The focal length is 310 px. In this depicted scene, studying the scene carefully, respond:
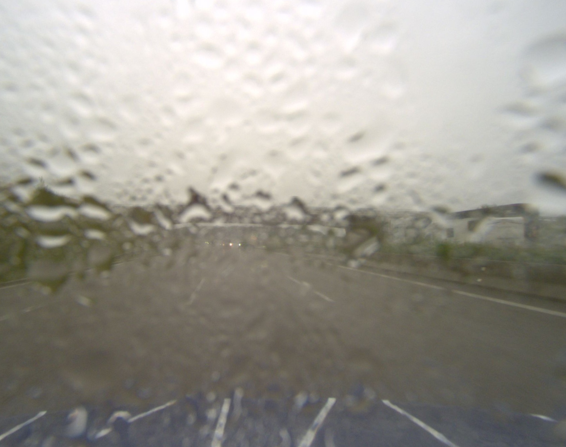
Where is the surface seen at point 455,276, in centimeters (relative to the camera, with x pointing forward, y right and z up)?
(1128, 549, -180)

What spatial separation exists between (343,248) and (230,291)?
1310 centimetres

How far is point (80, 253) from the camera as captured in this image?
26.0 metres

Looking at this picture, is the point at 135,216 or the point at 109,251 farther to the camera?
the point at 135,216

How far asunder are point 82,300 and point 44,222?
25367 mm

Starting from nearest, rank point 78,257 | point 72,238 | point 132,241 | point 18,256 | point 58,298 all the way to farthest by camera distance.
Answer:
point 58,298
point 18,256
point 78,257
point 72,238
point 132,241

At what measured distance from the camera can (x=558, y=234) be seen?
1833cm

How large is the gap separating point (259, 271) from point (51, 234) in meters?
20.7

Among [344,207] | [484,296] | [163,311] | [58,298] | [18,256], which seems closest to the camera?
[163,311]

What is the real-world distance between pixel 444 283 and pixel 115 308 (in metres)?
10.6

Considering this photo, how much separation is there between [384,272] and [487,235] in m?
8.69

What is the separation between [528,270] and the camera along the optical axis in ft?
30.1

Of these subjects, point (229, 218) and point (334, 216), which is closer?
point (229, 218)

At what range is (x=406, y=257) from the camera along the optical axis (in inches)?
586

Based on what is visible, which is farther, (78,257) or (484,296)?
(78,257)

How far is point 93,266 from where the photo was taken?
65.9ft

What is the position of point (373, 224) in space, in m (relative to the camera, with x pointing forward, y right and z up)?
(71.70, 18.47, -0.44)

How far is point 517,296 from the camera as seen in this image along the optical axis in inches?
353

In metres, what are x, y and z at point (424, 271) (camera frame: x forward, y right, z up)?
(12.91, 5.19, -1.89)

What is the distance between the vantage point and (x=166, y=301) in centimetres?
831

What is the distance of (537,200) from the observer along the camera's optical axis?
73.5ft

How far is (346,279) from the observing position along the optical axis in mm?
13719

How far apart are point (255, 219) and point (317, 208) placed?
44.6 ft
